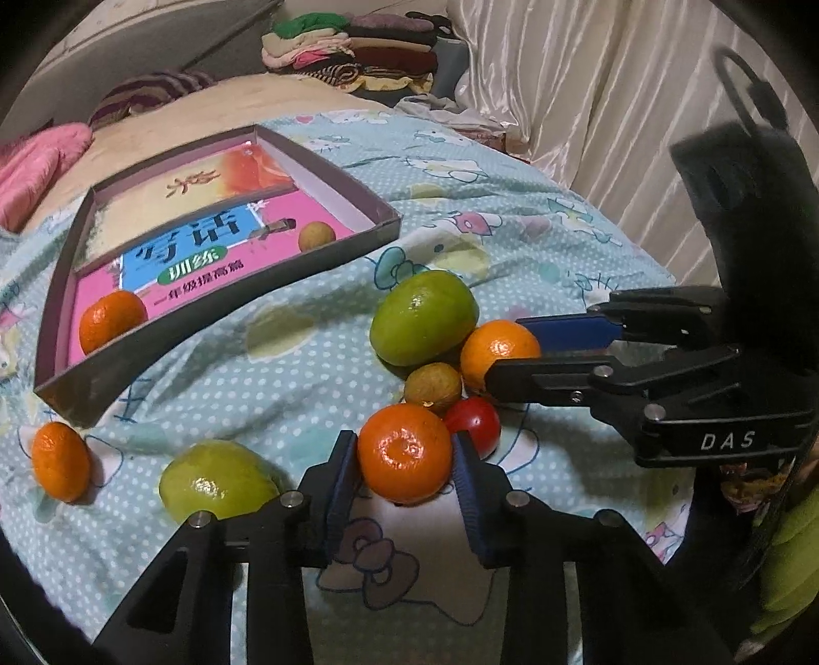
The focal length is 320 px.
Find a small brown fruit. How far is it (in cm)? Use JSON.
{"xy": [433, 386], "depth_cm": 13.8}
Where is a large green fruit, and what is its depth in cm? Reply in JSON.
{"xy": [424, 317], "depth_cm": 13.3}
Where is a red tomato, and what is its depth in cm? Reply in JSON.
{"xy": [474, 420], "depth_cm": 12.6}
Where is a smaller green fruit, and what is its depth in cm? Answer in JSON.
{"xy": [218, 484], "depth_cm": 8.3}
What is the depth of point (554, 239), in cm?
23.6
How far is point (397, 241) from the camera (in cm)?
16.0
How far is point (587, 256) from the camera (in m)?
0.24
